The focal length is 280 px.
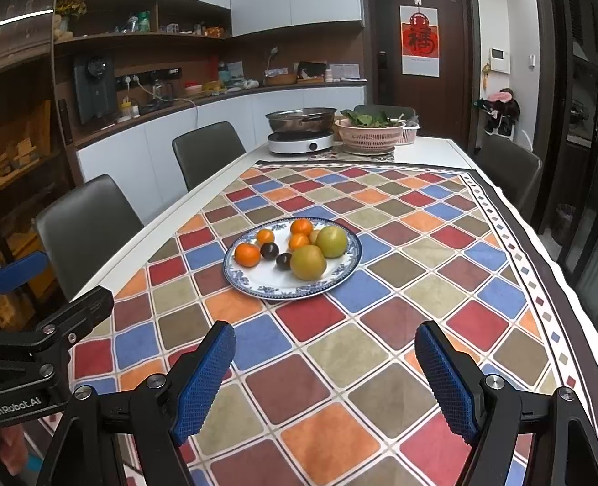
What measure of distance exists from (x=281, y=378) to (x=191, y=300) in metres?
0.191

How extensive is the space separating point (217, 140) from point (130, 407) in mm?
1190

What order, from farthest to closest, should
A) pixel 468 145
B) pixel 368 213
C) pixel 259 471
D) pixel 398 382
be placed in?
pixel 468 145, pixel 368 213, pixel 398 382, pixel 259 471

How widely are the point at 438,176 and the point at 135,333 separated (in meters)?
0.798

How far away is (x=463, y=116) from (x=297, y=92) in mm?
1464

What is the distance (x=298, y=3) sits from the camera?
1509mm

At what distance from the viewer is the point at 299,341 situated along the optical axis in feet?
1.020

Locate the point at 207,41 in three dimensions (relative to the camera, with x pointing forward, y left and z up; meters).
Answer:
(1.723, 0.767, 1.575)

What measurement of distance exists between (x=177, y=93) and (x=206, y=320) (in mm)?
1858

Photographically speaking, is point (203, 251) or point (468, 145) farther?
point (468, 145)

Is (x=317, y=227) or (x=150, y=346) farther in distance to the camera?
(x=317, y=227)

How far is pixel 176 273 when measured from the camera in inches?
17.58

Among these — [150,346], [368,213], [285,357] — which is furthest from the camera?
[368,213]

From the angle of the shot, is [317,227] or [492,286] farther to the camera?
[317,227]

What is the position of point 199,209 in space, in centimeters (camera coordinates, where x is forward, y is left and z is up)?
(65.9, 24.5, 8.2)

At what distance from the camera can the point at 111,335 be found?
0.331 meters

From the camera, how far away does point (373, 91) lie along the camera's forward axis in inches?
79.57

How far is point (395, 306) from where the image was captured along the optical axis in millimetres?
336

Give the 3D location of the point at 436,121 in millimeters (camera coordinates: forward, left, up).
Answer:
(2137, -1204, 1097)

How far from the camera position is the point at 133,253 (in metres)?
0.515

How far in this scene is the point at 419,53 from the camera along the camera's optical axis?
6.054 feet

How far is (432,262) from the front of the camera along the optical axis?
0.401 m

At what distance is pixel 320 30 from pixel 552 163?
6.560ft
